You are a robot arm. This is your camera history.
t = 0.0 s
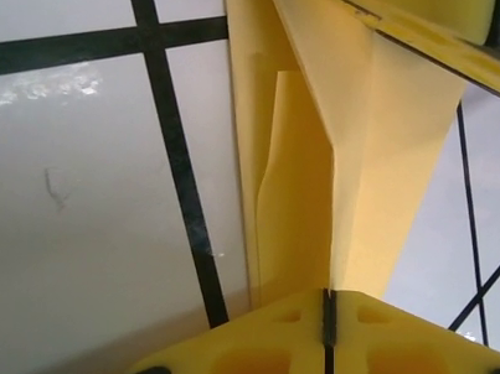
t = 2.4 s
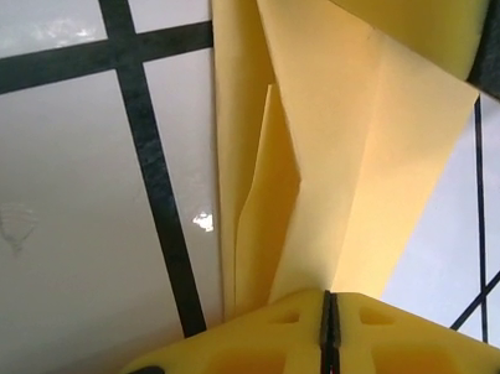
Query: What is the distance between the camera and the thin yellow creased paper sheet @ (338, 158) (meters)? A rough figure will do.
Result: 0.10
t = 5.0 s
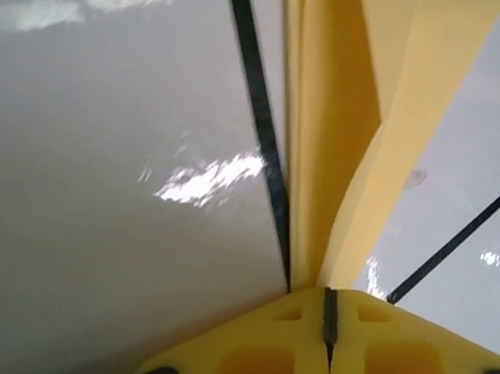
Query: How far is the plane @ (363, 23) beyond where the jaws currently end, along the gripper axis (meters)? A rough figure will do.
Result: 0.02
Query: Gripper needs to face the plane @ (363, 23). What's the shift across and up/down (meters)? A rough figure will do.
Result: right by 0.01 / up by 0.05
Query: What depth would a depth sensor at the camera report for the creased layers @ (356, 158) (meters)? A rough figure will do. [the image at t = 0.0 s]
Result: 0.11
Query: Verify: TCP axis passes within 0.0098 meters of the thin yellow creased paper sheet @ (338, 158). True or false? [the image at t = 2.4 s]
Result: False
